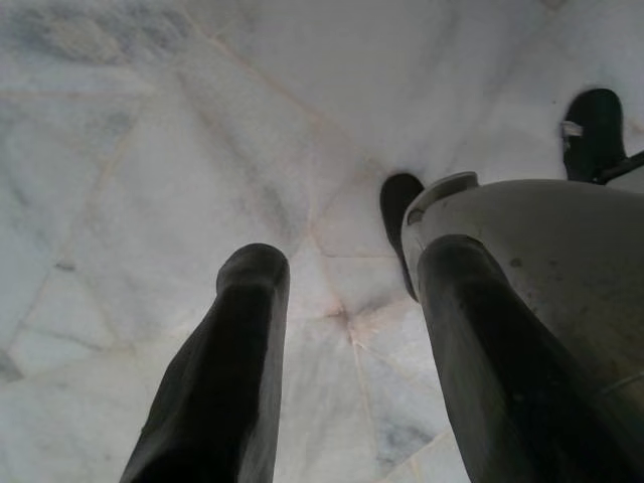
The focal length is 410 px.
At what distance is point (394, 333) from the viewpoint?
2.020 feet

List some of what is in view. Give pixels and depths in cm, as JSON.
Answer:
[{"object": "pale floor", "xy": [152, 151], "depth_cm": 58.5}]

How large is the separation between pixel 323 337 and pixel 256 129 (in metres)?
0.32

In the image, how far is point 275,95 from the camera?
0.56m

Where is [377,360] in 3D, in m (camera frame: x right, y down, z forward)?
(0.082, 0.186, 0.627)

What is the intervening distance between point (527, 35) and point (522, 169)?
0.17 metres

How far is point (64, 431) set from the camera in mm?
700

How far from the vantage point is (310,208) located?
0.59 metres

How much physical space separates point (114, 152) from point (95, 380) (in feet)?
1.23

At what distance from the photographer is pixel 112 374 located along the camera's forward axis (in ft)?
2.19

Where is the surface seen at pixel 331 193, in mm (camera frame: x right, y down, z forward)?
(10, -65, 580)

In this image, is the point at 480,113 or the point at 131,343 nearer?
the point at 480,113

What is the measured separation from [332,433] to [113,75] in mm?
631

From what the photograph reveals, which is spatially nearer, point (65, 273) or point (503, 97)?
point (503, 97)

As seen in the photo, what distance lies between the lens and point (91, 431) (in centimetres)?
69.5

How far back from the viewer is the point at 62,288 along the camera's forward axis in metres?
0.64

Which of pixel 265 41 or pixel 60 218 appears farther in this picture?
pixel 60 218

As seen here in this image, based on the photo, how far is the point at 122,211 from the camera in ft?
1.99
